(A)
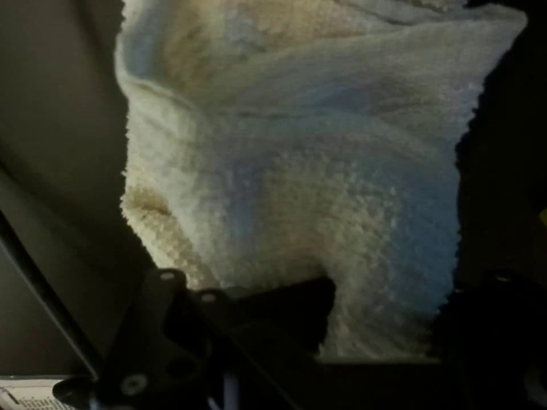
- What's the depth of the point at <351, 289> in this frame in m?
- 0.125 m
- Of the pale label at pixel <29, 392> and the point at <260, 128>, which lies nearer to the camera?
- the point at <260, 128>
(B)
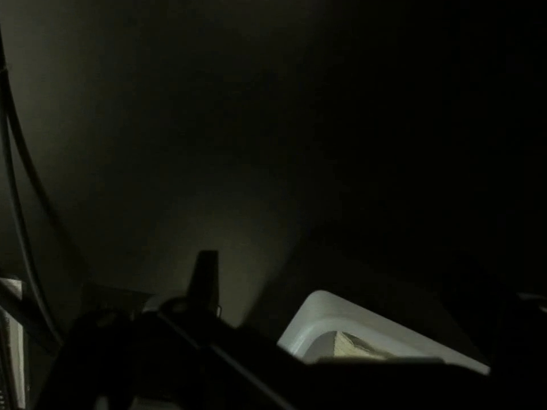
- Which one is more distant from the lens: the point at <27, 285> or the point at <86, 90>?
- the point at <27, 285>
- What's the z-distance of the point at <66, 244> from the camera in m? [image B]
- 0.447 m
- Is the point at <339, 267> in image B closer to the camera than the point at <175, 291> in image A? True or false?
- false
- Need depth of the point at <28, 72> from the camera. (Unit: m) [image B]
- 0.384 m
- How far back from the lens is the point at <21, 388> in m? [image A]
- 0.326 m
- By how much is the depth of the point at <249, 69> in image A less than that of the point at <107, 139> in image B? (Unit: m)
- 0.272 m
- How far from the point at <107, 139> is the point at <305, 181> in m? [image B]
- 0.202 m
